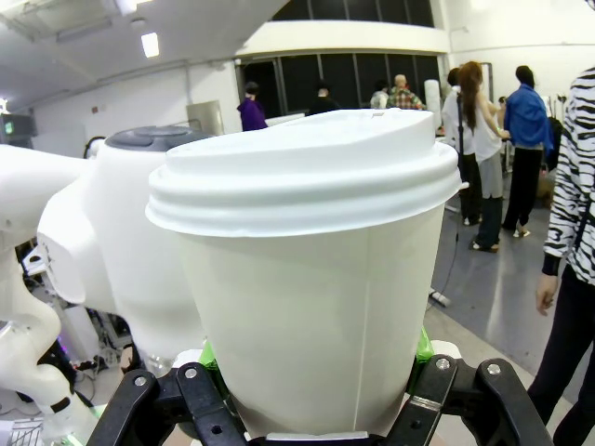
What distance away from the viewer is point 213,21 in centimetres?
335.0

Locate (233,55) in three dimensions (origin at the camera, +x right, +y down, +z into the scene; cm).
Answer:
(-118.9, -325.8, 563.3)

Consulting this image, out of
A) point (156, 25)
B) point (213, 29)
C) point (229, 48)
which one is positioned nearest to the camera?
point (156, 25)

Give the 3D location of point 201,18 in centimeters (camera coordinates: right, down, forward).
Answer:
(-105.9, -233.2, 309.4)

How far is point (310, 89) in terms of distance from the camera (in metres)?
6.36

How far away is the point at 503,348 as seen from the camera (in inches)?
63.21

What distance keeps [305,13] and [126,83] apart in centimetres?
362.6

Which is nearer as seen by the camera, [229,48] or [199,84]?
[229,48]

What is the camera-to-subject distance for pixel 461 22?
5.79 metres

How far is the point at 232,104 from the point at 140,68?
1892 millimetres

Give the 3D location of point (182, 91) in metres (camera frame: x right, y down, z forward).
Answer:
(-2.144, -2.590, 5.689)

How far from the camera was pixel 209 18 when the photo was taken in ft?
10.47

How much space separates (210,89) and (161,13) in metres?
3.29

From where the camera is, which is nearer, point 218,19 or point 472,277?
point 472,277

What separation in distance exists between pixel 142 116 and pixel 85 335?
4.76 meters

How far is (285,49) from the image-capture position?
5.75 m

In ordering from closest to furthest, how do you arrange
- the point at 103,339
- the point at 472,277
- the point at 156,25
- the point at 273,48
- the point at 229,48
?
1. the point at 103,339
2. the point at 472,277
3. the point at 156,25
4. the point at 229,48
5. the point at 273,48

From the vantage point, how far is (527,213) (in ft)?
9.48

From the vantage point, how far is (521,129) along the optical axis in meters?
2.54

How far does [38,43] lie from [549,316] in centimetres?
471.0

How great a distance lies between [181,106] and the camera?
18.882ft

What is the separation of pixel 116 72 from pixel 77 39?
8.057 feet

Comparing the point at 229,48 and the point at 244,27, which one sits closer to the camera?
the point at 244,27
